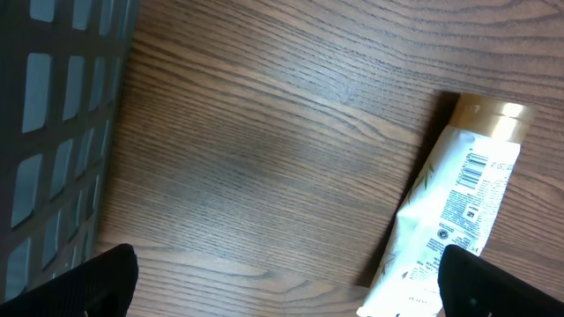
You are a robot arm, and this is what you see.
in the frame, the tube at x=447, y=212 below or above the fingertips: above
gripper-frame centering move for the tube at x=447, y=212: 14 cm right and 7 cm down
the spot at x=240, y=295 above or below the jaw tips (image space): below
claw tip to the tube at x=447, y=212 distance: 20 cm
